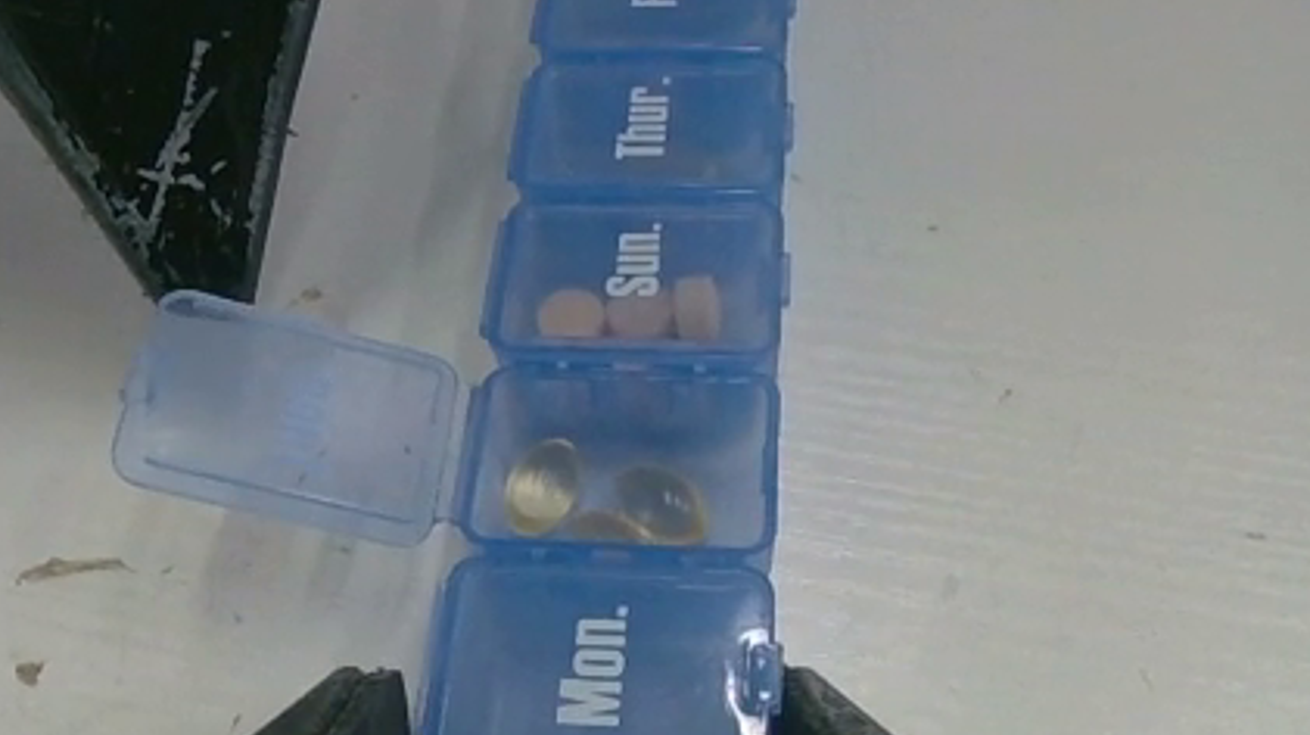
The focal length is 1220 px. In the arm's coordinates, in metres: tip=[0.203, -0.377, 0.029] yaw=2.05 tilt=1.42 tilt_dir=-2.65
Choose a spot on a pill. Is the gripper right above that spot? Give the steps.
Pill: pixel (539, 490)
Where the gripper would land: (580, 698)
Error right in the image ≈ -0.005 m
Error up in the image ≈ 0.024 m
Image right, in the arm's axes = (cos(yaw), sin(yaw)) = (cos(2.05), sin(2.05)) = (-0.461, 0.887)
Image up, in the arm's axes = (-sin(yaw), cos(yaw)) = (-0.887, -0.461)
Move = error right * image right + error up * image up = -0.005 * (-0.461, 0.887) + 0.024 * (-0.887, -0.461) = (-0.019, -0.015) m
Target = tip + move = (0.203, -0.377) + (-0.019, -0.015) = (0.184, -0.392) m
Distance to move = sqrt((-0.019)^2 + (-0.015)^2) = 0.024 m
Lined up (within 0.02 m)? 0.024 >= 0.02, so no
